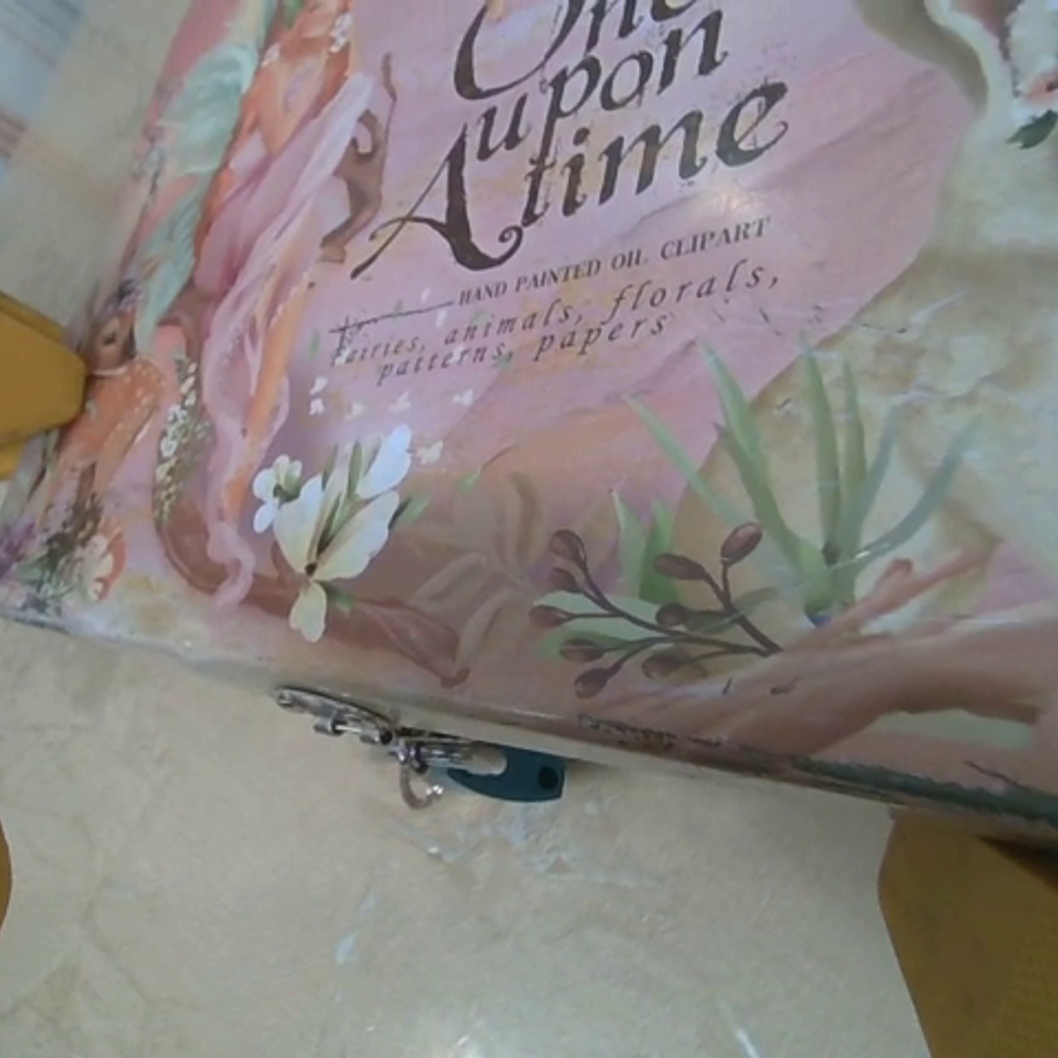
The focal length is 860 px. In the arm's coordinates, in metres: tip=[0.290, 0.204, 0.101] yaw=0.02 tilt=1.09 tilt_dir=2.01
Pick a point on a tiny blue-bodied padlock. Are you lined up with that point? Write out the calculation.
Tiny blue-bodied padlock: pixel (512, 774)
Where the gripper would land if lowered vertically: (740, 896)
Gap right in the image ≈ -0.036 m
Gap up in the image ≈ 0.023 m
Image right, in the arm's axes = (cos(yaw), sin(yaw)) = (cos(0.02), sin(0.02)) = (1.000, 0.020)
Image up, in the arm's axes = (-sin(yaw), cos(yaw)) = (-0.020, 1.000)
Move = gap right · image right + gap up · image up = -0.036 · (1.000, 0.020) + 0.023 · (-0.020, 1.000) = (-0.036, 0.022) m
New position = tip + move = (0.290, 0.204) + (-0.036, 0.022) = (0.254, 0.226) m
Length of the move = √((-0.036)² + 0.022²) = 0.042 m
Lined up (within 0.02 m)? 0.042 ≥ 0.02, so no
